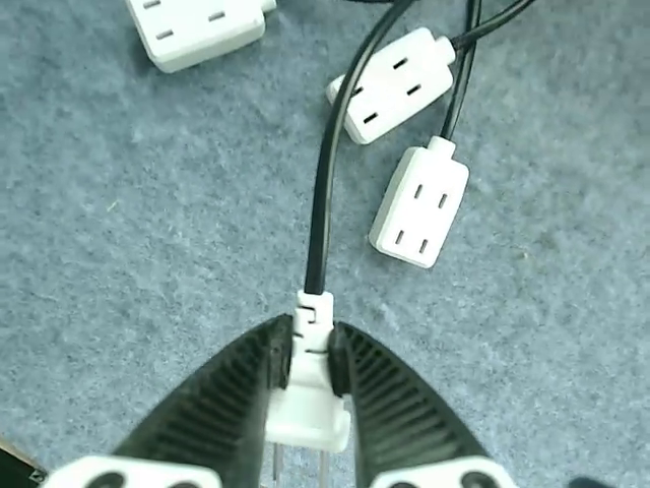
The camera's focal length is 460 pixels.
Find the distance between the surface at (8,27) and the camera. Tell me briefly.
Answer: Roughly 0.19 meters.
What's the z-distance of the surface at (557,93) from the camera? Tell me briefly.
Answer: Estimated at 0.22 meters.
Estimate, in the real 3D scene, the distance from the surface at (8,27) to the surface at (352,44). Answer in a sentence.
Answer: I'd say 0.15 meters.
Give me the depth of the surface at (352,44). Tell me briefly.
Answer: Looks like 0.21 meters.
How far away does the surface at (107,168) sit from the point where this was shot? Tell me briefly.
Answer: Looks like 0.20 meters.
What's the depth of the surface at (297,261) in this frame? Tell me briefly.
Answer: Around 0.22 meters.
I'm wondering how far the surface at (297,261) is from the surface at (107,168). Tell me briefly.
Answer: Roughly 0.09 meters.
distance camera the surface at (219,105)
Answer in a sentence.
Answer: The surface at (219,105) sits about 0.21 meters away.
